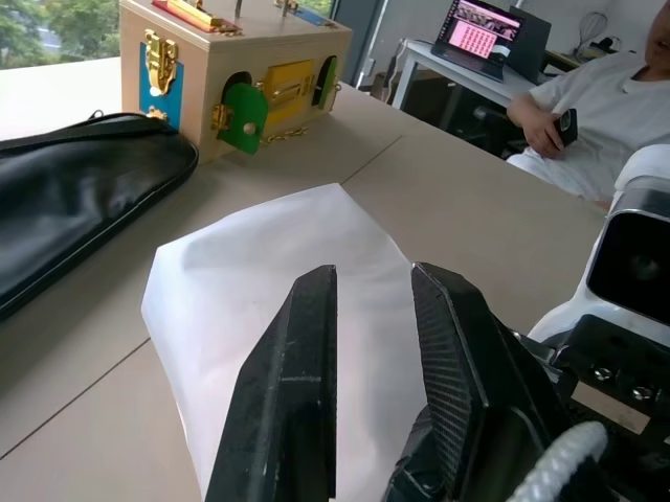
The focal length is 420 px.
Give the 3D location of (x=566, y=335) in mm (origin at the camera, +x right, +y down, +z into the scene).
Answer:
(77, 27, 137)

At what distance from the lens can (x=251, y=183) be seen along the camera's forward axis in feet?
1.49

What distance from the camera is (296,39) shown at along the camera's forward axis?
477 millimetres

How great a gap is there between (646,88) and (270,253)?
3.657ft

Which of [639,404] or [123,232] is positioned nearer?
[639,404]

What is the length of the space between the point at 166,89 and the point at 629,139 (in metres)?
1.02

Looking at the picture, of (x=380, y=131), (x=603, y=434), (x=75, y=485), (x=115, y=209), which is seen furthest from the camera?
(x=380, y=131)

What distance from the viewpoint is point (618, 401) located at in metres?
0.12

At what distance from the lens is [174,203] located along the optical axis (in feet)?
1.29

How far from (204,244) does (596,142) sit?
105.9 cm

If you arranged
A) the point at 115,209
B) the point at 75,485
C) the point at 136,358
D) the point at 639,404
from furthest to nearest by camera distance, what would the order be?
the point at 115,209 → the point at 136,358 → the point at 75,485 → the point at 639,404

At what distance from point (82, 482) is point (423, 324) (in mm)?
216

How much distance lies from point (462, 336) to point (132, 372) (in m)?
0.25

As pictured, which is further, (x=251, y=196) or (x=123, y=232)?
(x=251, y=196)

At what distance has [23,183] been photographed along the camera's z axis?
1.011ft

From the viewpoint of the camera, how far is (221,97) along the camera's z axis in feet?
1.40

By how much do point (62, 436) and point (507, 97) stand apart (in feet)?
4.82

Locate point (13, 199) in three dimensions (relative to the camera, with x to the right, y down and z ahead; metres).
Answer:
(-0.238, -0.041, 0.297)

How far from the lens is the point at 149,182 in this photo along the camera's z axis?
36.8 centimetres

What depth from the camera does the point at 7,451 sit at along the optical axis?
0.21m

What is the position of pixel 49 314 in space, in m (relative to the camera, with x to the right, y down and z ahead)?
(-0.192, 0.040, 0.271)

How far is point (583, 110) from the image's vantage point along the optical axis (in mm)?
1022

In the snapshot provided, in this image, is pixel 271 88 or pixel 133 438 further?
pixel 271 88
